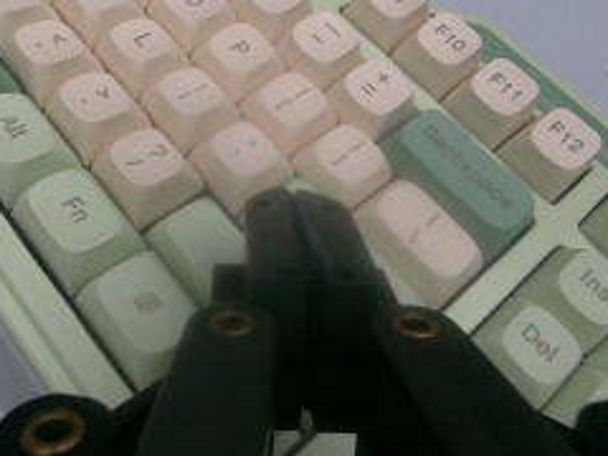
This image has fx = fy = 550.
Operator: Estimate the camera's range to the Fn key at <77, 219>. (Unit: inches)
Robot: 4.0
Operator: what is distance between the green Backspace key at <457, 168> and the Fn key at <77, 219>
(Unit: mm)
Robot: 83
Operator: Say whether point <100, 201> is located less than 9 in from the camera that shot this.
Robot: yes
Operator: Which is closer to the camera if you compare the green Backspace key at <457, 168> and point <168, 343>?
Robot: point <168, 343>
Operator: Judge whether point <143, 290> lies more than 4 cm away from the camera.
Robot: yes
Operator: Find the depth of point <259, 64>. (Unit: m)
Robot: 0.131
